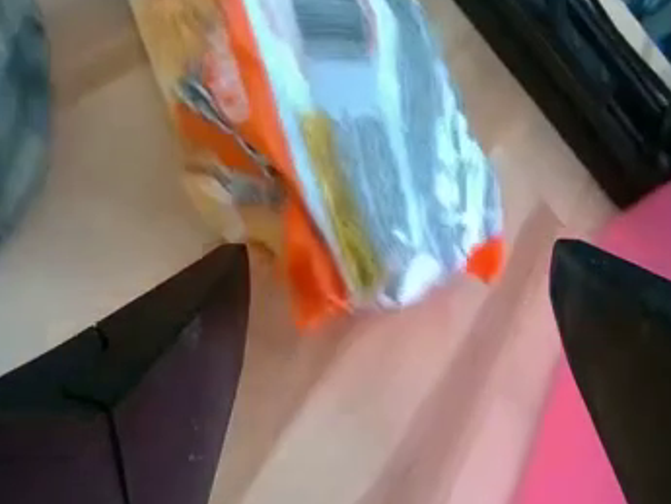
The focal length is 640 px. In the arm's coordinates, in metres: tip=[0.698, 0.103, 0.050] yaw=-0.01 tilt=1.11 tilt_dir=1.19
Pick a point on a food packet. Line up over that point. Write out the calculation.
Food packet: at (339, 172)
Spot straight below the gripper: (388, 293)
Gap right in the picture ≈ -0.017 m
Gap up in the picture ≈ 0.014 m
Picture right, in the arm's axes = (cos(yaw), sin(yaw)) = (cos(-0.01), sin(-0.01)) = (1.000, -0.010)
Picture up, in the arm's axes = (-sin(yaw), cos(yaw)) = (0.010, 1.000)
Move = gap right * picture right + gap up * picture up = -0.017 * (1.000, -0.010) + 0.014 * (0.010, 1.000) = (-0.017, 0.014) m
Target = tip + move = (0.698, 0.103) + (-0.017, 0.014) = (0.681, 0.117) m
Distance to move = sqrt((-0.017)^2 + 0.014^2) = 0.022 m
Lined up already (within 0.02 m)? 0.022 >= 0.02, so no
